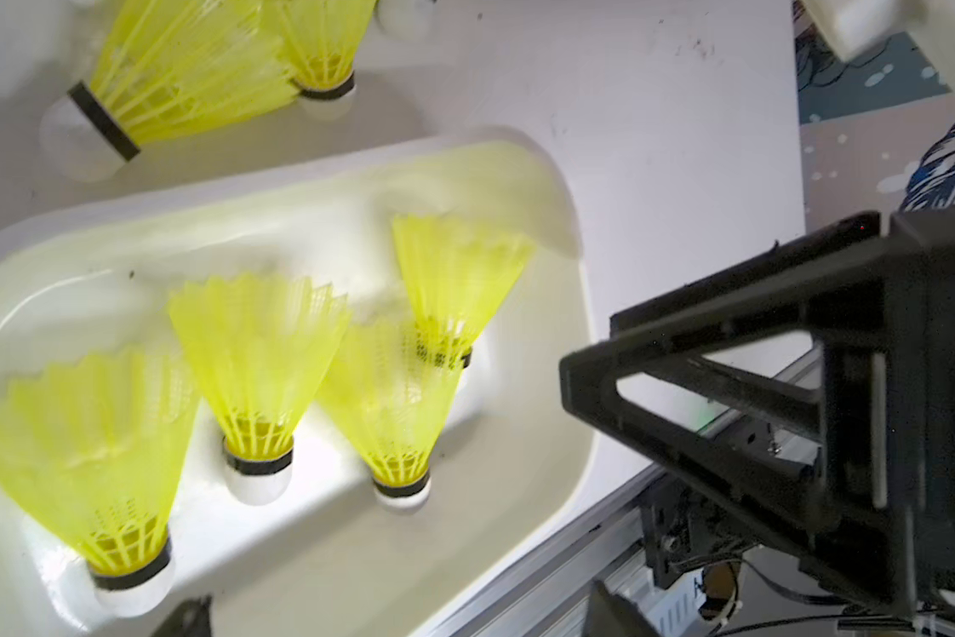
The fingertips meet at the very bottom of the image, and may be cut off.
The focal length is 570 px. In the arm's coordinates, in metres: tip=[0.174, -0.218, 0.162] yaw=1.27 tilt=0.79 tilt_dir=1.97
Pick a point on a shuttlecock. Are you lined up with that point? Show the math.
Shuttlecock: at (48, 461)
Spot straight below the gripper: (186, 463)
Error right in the image ≈ -0.039 m
Error up in the image ≈ 0.007 m
Image right, in the arm's axes = (cos(yaw), sin(yaw)) = (cos(1.27), sin(1.27)) = (0.296, 0.955)
Image up, in the arm's axes = (-sin(yaw), cos(yaw)) = (-0.955, 0.296)
Move = error right * image right + error up * image up = -0.039 * (0.296, 0.955) + 0.007 * (-0.955, 0.296) = (-0.018, -0.035) m
New position = tip + move = (0.174, -0.218) + (-0.018, -0.035) = (0.156, -0.253) m
Length of the move = sqrt((-0.018)^2 + (-0.035)^2) = 0.039 m
Lined up (within 0.02 m)? 0.039 >= 0.02, so no
